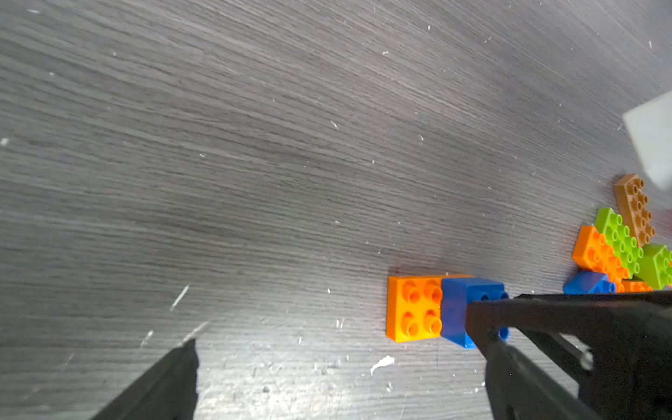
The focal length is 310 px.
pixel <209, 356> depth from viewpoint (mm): 141
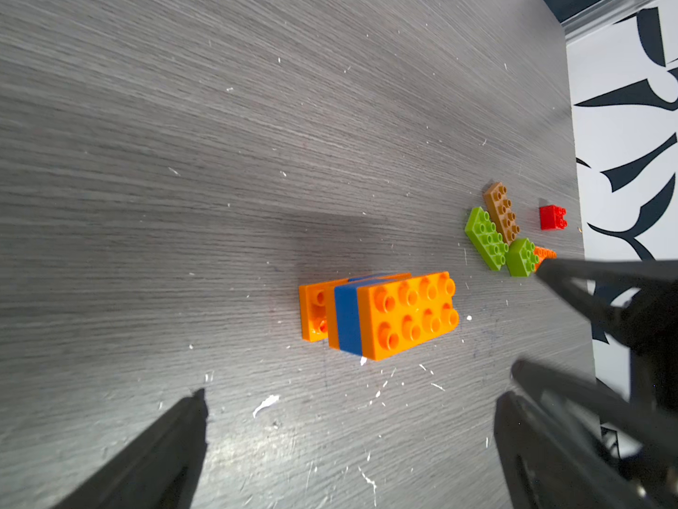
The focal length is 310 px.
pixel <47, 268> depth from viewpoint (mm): 130
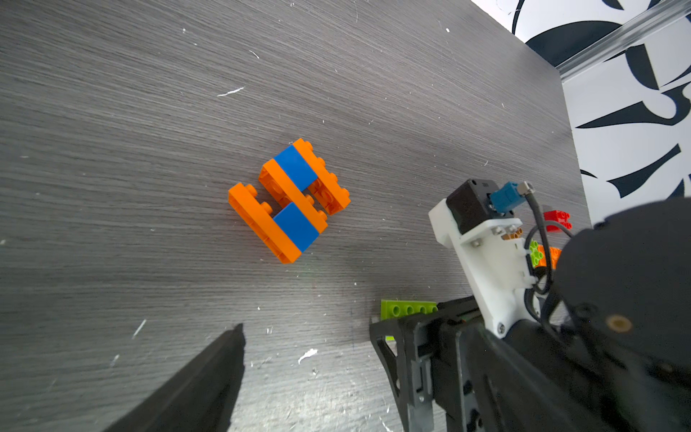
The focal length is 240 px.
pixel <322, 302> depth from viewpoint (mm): 208
